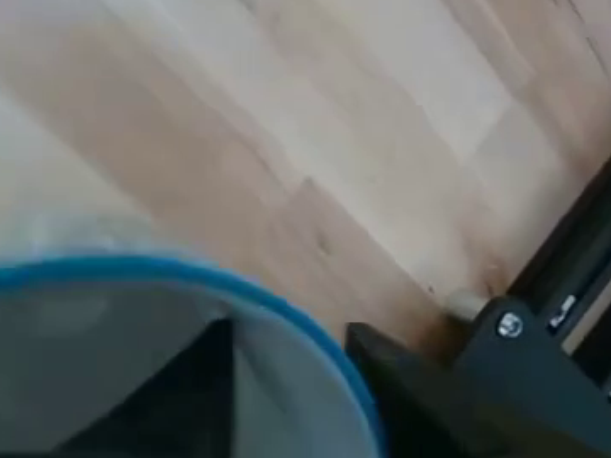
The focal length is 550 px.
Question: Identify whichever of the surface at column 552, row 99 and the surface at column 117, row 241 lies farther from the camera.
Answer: the surface at column 552, row 99

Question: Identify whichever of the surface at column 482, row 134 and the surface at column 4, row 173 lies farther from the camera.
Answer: the surface at column 482, row 134

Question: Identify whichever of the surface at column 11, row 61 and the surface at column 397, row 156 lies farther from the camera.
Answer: the surface at column 397, row 156

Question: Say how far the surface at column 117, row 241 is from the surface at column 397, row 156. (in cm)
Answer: roughly 7.6 cm

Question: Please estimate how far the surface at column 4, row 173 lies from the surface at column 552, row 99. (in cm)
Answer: roughly 14.8 cm

